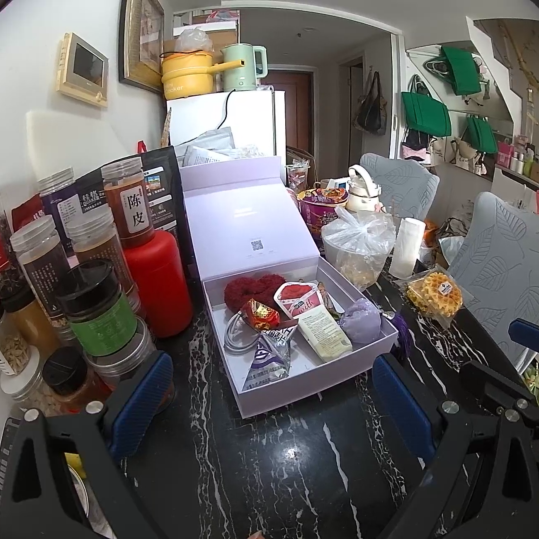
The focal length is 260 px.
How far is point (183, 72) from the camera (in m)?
0.719
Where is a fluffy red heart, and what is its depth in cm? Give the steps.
Position in the image: (244, 290)
Endpoints: (224, 294), (275, 291)
Apparent size = √((275 − 224)² + (294 − 291)²) = 51 px
True size ≈ 8.0 cm
Depth = focal length × true size / apparent size = 260 × 8.0 / 51 = 40.8 cm
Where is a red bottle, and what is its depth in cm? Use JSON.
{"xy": [159, 282], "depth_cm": 33.0}
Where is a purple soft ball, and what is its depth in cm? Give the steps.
Position in the image: (360, 321)
Endpoints: (344, 333), (380, 312)
Apparent size = √((380 − 344)² + (333 − 312)²) = 42 px
True size ≈ 5.8 cm
Depth = focal length × true size / apparent size = 260 × 5.8 / 42 = 35.9 cm
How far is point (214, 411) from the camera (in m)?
0.283
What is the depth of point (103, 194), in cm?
33.2
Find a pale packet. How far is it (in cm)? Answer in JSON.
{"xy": [322, 336], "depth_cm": 33.4}
